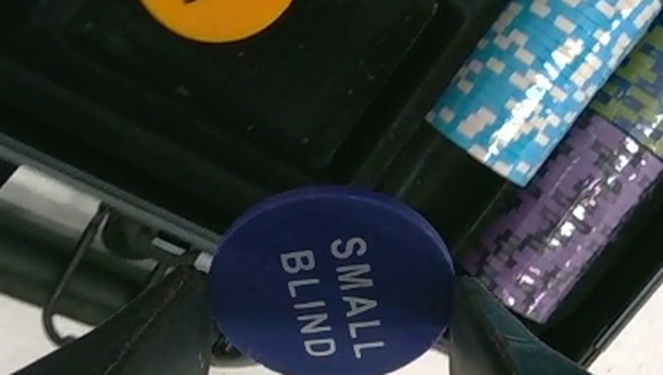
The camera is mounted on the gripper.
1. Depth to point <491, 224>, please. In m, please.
0.260 m
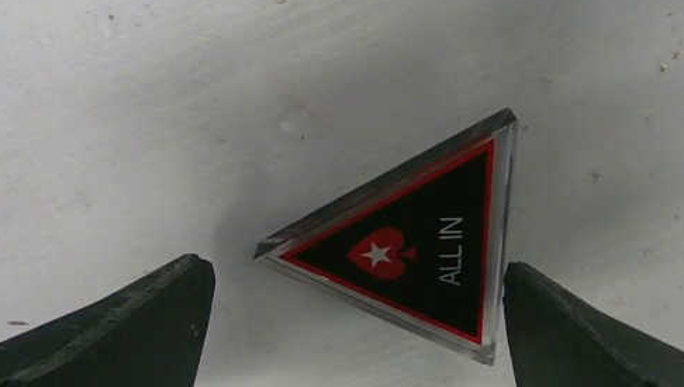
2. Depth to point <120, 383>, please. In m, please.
0.100 m
